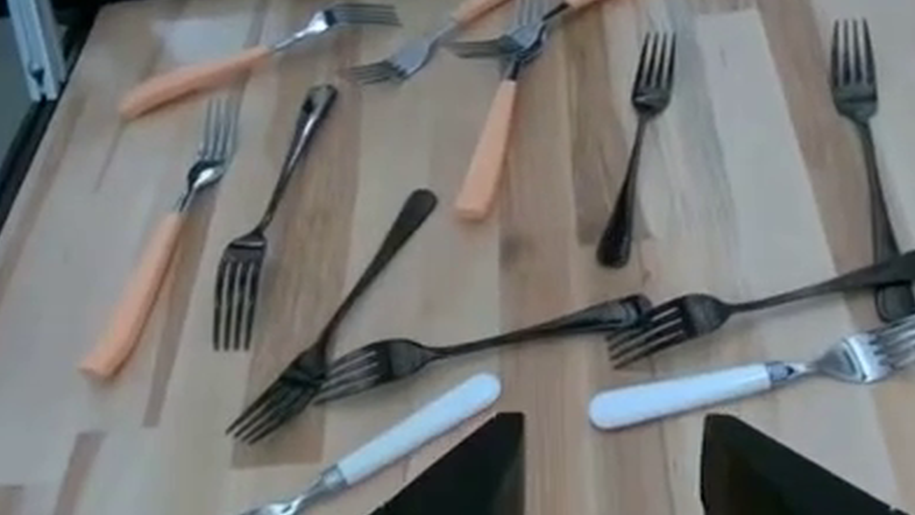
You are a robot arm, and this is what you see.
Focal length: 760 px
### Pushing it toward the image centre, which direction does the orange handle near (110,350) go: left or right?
right

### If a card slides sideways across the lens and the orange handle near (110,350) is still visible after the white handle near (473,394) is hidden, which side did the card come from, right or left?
right

